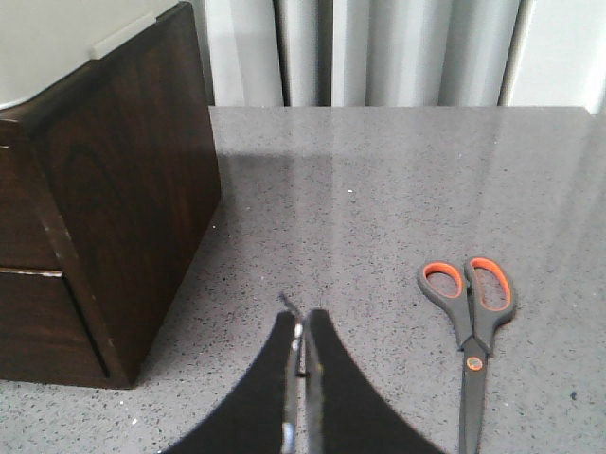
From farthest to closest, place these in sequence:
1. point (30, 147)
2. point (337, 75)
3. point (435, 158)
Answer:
point (337, 75) → point (435, 158) → point (30, 147)

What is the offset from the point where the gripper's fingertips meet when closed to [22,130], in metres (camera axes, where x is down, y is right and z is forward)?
(-0.071, -0.130, 0.095)

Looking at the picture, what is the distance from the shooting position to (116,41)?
0.289 m

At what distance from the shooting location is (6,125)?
0.690ft

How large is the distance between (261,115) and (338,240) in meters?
0.314

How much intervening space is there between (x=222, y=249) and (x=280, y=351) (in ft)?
1.208

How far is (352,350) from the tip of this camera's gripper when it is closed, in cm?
24.8

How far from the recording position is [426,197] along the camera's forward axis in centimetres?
51.2

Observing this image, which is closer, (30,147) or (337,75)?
(30,147)

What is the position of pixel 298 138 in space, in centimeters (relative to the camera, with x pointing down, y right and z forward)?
(-10.8, -1.1, 63.5)

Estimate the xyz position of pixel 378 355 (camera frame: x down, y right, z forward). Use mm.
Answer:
(103, 54, 349)

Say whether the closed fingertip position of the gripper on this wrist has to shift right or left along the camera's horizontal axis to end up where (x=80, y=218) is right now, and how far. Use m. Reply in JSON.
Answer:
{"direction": "left", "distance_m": 0.124}

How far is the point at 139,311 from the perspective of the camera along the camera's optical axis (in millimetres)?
333

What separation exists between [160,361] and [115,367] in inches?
1.55

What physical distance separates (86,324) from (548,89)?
0.669 m

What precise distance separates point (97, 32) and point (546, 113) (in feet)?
2.003

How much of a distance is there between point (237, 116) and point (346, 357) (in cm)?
64.2

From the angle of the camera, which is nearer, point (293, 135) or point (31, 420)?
point (31, 420)

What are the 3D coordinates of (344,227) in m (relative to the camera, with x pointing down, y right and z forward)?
(0.010, 0.039, 0.474)

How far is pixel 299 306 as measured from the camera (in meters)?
0.389

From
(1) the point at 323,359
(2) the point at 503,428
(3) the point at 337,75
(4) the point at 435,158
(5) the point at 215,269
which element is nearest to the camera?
(1) the point at 323,359

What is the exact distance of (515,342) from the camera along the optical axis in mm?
354

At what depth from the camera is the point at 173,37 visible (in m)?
0.367

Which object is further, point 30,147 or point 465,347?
point 465,347

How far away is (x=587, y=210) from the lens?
0.483 m

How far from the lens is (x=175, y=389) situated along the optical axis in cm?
33.0

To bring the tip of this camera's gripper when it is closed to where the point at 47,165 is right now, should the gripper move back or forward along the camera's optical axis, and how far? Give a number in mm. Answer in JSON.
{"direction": "forward", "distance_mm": 109}
